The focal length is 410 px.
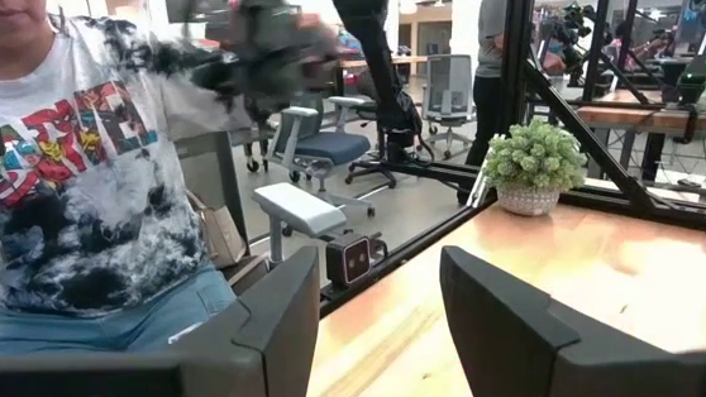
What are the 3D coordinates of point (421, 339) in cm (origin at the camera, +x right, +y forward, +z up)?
(5.7, 34.2, -11.7)

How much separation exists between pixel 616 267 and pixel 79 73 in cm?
66.0

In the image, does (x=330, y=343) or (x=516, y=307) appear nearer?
(x=516, y=307)

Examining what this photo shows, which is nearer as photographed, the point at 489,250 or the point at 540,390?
the point at 540,390

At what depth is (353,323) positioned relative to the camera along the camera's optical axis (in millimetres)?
363

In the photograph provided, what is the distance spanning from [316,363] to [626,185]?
517 mm

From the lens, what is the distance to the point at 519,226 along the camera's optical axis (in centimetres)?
56.6

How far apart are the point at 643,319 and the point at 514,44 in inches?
16.73

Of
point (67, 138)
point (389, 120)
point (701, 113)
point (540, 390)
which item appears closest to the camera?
point (540, 390)

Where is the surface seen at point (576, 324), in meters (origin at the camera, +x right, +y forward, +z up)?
(0.036, 0.066, -0.020)

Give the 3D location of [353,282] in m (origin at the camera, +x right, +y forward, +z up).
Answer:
(0.000, 0.402, -0.082)

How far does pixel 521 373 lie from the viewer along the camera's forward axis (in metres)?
0.069

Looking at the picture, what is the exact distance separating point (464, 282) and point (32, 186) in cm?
53.3

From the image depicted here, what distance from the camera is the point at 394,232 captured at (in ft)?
7.426

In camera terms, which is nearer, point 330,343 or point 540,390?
point 540,390

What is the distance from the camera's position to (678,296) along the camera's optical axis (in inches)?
15.88

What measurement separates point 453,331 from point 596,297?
37.7 centimetres

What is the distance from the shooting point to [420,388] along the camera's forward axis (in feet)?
0.960

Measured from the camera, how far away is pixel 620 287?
419mm

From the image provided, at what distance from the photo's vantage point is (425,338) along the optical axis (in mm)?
344

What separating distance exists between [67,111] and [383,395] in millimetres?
468

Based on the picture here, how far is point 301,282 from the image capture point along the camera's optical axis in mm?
80

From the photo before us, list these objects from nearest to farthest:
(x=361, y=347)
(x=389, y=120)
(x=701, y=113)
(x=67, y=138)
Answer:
(x=361, y=347), (x=67, y=138), (x=389, y=120), (x=701, y=113)
